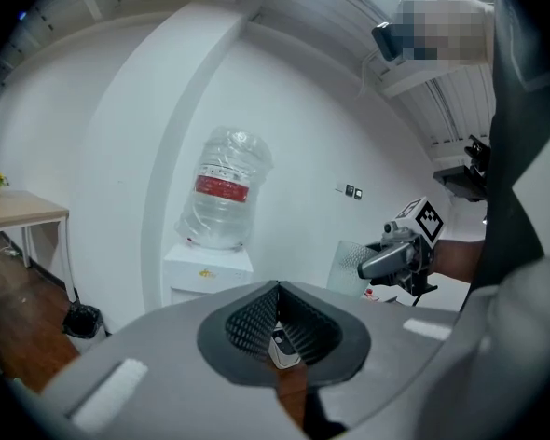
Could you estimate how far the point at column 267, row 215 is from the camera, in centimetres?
Around 98 cm.

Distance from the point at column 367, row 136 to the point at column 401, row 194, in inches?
They're about 37 in apart.

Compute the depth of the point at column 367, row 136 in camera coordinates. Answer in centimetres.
The camera is 121 cm from the point at column 367, row 136.

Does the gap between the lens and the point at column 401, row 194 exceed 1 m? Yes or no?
Yes

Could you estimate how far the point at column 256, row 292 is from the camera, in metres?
It's about 0.08 m away.

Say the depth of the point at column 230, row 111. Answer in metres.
The point at column 230, row 111 sits about 0.80 m away.

